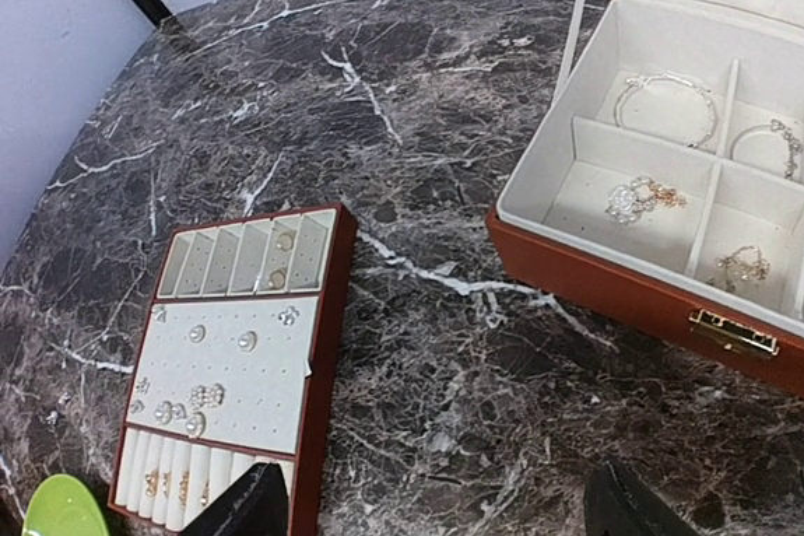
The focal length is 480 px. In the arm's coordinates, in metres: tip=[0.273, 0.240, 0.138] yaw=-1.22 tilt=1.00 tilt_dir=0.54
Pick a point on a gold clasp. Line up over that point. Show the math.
Gold clasp: at (737, 337)
Going straight down, the gripper lands at: (519, 494)
Error right in the image: about 0.095 m
Error up in the image: about 0.045 m
Image right, in the arm's axes = (cos(yaw), sin(yaw)) = (cos(-1.22), sin(-1.22)) = (0.344, -0.939)
Image up, in the arm's axes = (-sin(yaw), cos(yaw)) = (0.939, 0.344)
Move = error right * image right + error up * image up = 0.095 * (0.344, -0.939) + 0.045 * (0.939, 0.344) = (0.075, -0.074) m
Goal = tip + move = (0.273, 0.240) + (0.075, -0.074) = (0.348, 0.166) m
Distance to move = sqrt(0.075^2 + (-0.074)^2) = 0.105 m
Lined up already (within 0.02 m)? 0.105 >= 0.02, so no
